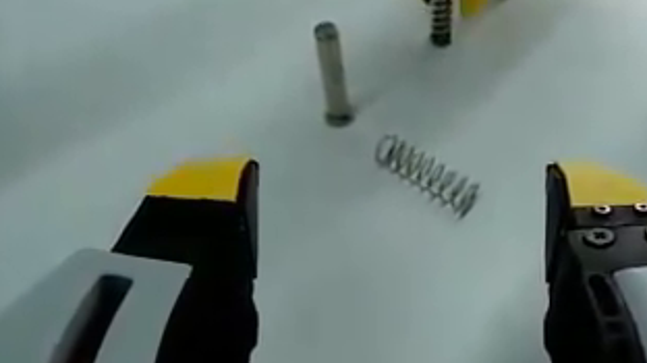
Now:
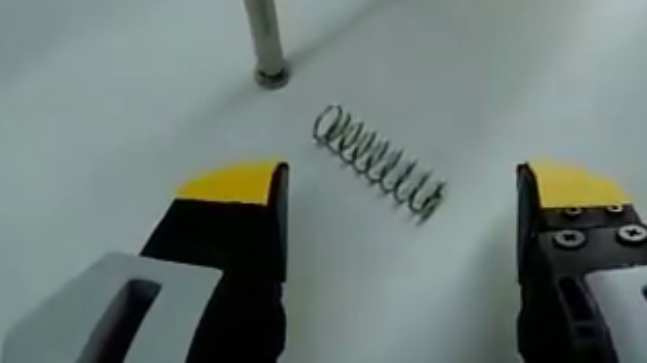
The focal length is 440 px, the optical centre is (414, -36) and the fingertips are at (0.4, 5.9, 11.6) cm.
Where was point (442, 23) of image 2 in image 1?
[475, 71]
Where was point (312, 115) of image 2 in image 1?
[373, 144]
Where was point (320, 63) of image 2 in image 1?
[379, 106]
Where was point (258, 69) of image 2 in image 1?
[327, 112]
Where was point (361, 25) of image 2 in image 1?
[411, 77]
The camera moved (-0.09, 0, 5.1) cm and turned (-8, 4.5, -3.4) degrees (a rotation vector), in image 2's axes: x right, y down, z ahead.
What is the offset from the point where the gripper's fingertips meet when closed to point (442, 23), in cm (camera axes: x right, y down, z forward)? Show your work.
In image 1: (475, 71)
Lens distortion: too large to triangulate
Estimated depth: about 22.0 cm
Right of the camera = (x - centre x) * depth / focal length = (442 - 414) * 22.0 / 440 = 1.4 cm
Down from the camera = (y - centre y) * depth / focal length = (23 - (-36)) * 22.0 / 440 = 3.0 cm
From the fingertips = (right, down, depth) - fingertips = (1.4, 3.0, 22.0) - (0.4, 5.9, 11.6) = (1.0, -2.9, 10.4) cm
Between the fingers? no
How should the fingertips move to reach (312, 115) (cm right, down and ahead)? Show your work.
In image 1: (373, 144)
Lens distortion: too large to triangulate
Estimated depth: about 16.5 cm
Right of the camera: about -4.1 cm
Down from the camera: about 6.0 cm
From the fingertips = (right, down, depth) - fingertips = (-4.1, 6.0, 16.5) - (0.4, 5.9, 11.6) = (-4.5, 0.1, 4.9) cm
Between the fingers? no
